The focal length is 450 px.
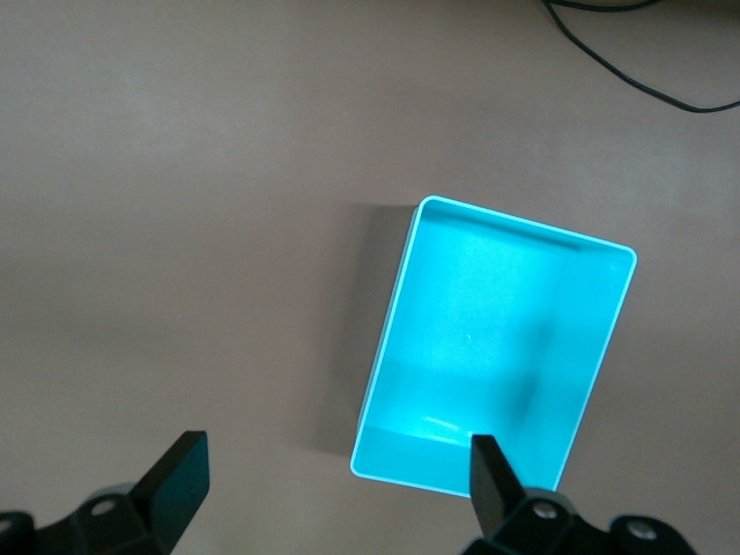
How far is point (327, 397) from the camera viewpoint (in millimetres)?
593

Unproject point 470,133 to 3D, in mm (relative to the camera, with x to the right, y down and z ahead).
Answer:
(118, -177, 540)

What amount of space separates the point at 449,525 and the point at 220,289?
46.0cm

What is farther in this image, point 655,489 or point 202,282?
point 655,489

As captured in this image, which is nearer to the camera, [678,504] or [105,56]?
[105,56]

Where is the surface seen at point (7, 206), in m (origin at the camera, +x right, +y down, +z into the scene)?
(-0.439, -0.088, 0.532)

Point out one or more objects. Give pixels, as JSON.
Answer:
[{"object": "bin", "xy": [393, 335]}]

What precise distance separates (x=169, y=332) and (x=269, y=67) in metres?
0.35

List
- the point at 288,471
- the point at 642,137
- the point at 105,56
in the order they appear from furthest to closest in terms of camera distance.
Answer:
the point at 288,471 → the point at 642,137 → the point at 105,56

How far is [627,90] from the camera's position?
539mm

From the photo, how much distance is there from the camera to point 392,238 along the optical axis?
55.9 centimetres

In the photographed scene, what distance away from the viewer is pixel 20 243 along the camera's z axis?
540 mm

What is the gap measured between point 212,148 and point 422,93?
0.26 meters

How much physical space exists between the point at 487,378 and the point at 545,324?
0.10m

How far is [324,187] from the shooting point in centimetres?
54.4

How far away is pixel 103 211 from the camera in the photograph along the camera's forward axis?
1.764ft

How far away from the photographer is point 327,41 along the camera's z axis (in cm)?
51.5

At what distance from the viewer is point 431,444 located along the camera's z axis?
593 millimetres
